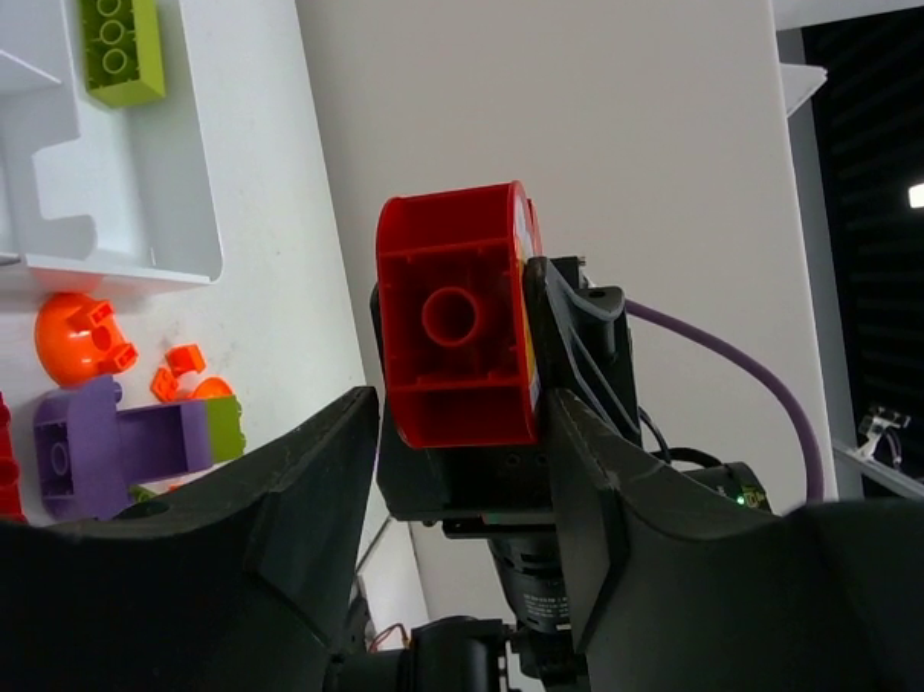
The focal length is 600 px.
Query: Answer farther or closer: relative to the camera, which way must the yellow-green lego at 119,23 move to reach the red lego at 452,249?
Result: closer
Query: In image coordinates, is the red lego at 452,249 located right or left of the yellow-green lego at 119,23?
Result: right
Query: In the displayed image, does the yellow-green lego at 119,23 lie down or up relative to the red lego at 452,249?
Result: up
